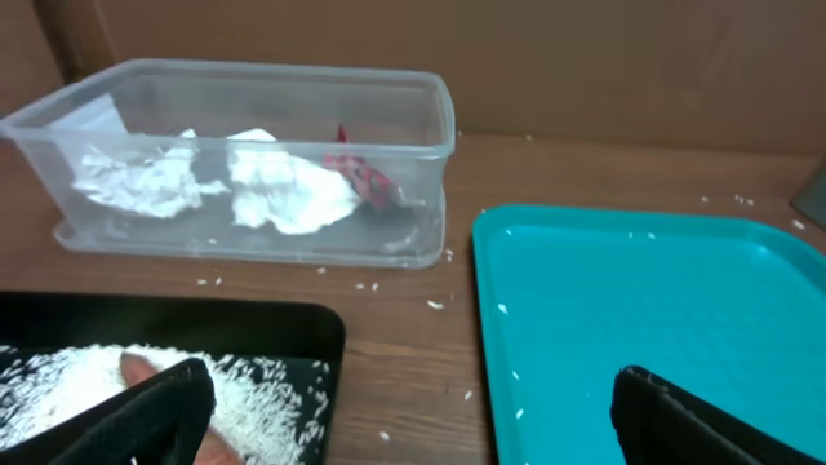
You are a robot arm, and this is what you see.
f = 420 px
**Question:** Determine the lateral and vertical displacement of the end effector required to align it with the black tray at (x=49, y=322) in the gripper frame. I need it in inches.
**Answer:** 8.6 inches left; 3.4 inches down.

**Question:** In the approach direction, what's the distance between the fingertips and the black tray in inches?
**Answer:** 5.1 inches.

